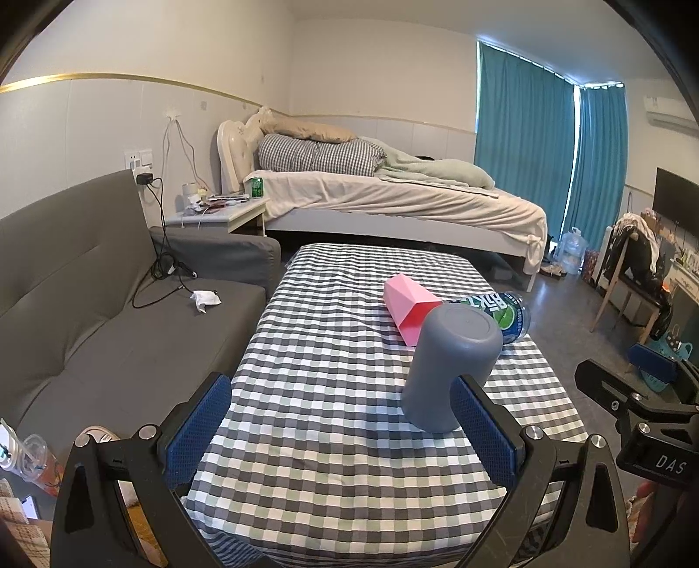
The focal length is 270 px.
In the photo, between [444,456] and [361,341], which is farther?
[361,341]

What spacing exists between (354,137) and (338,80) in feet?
4.467

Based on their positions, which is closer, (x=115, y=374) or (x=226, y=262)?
(x=115, y=374)

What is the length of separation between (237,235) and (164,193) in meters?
0.576

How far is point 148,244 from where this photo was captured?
821mm

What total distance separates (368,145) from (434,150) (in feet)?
4.582

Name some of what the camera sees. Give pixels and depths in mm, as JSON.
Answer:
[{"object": "checkered table", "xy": [333, 348], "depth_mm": 310}, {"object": "pink faceted cup", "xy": [411, 305], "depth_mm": 299}, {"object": "grey sofa", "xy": [109, 305], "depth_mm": 633}, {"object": "bed", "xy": [392, 197], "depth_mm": 1451}, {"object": "grey cup", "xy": [450, 367], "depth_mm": 180}]

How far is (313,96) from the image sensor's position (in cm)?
237.6

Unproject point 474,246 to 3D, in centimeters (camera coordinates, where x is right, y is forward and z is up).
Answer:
(83.5, 148.8, 32.3)

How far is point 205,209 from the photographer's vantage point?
109.1 centimetres

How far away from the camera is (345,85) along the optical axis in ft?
7.514

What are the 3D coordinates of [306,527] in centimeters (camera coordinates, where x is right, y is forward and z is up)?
(-2.3, 13.7, -16.0)

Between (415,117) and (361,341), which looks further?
(415,117)

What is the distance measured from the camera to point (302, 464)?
0.604ft

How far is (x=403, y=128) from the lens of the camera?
246.6 centimetres

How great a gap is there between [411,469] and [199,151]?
166.1cm

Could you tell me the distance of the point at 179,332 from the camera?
2.040ft

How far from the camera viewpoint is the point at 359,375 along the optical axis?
277 mm
